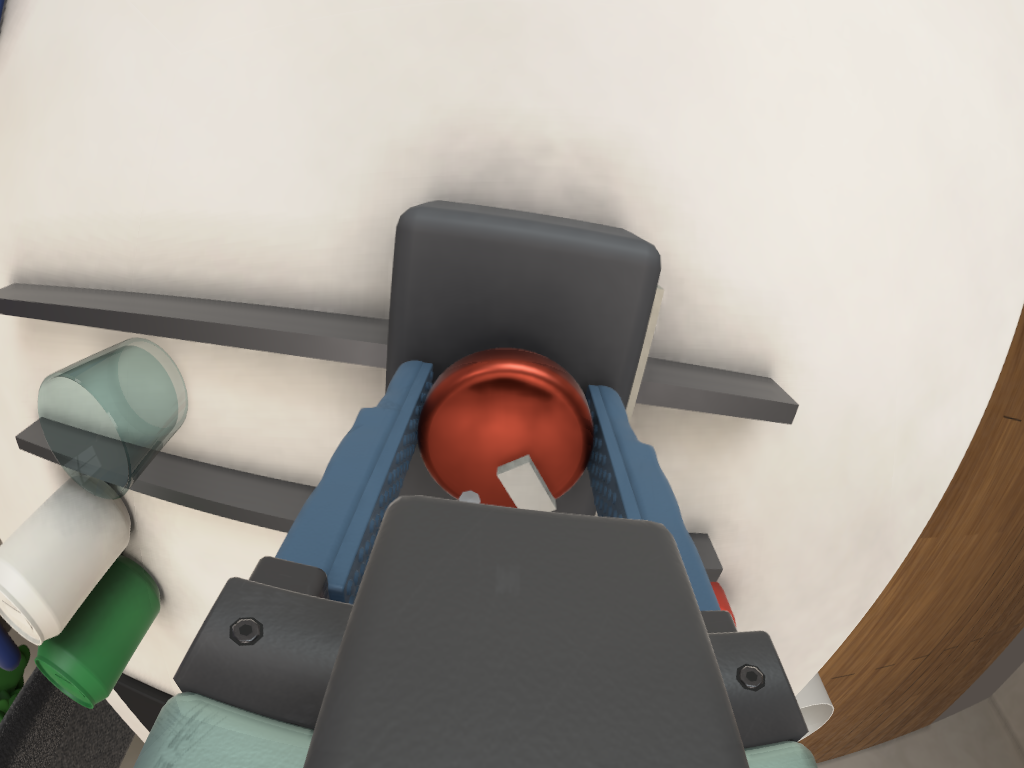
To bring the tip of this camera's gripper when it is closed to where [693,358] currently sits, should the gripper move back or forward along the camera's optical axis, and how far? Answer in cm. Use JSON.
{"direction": "forward", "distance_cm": 4.8}

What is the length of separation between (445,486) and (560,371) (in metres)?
0.05

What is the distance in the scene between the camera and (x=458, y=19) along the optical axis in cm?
15.7

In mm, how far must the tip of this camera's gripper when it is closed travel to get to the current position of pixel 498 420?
34

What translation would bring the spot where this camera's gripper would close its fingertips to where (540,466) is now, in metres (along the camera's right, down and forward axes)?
(0.010, 0.020, -0.027)

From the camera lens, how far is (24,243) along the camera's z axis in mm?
187

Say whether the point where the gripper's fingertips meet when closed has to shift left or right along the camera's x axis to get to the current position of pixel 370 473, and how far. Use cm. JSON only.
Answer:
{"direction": "left", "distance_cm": 2.9}

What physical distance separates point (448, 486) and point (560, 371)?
0.158 feet

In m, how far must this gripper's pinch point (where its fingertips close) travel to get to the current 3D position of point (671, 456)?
0.11

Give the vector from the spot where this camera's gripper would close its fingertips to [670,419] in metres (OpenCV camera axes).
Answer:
(0.079, 0.013, 0.061)

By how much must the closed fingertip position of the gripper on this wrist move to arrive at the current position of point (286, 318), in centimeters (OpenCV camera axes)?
(-9.6, -3.2, 2.6)

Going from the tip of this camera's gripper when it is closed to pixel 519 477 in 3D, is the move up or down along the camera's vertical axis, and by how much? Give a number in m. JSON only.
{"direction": "down", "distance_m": 0.023}

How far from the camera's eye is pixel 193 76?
16.1 cm

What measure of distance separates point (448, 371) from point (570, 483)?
4.9 centimetres

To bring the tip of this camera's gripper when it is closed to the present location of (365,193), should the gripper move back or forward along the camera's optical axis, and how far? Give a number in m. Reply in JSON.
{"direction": "forward", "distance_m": 0.019}

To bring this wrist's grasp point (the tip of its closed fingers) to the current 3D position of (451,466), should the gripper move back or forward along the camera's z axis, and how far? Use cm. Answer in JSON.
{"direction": "back", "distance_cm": 2.7}

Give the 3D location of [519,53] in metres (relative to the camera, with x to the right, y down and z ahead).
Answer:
(0.003, -0.131, 0.164)

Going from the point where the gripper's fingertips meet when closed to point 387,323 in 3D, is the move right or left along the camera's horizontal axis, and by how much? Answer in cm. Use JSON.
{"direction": "left", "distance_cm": 5.2}

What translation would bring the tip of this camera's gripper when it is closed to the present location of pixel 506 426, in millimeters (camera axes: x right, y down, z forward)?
(0, 8, -33)

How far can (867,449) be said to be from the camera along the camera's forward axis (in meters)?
0.24
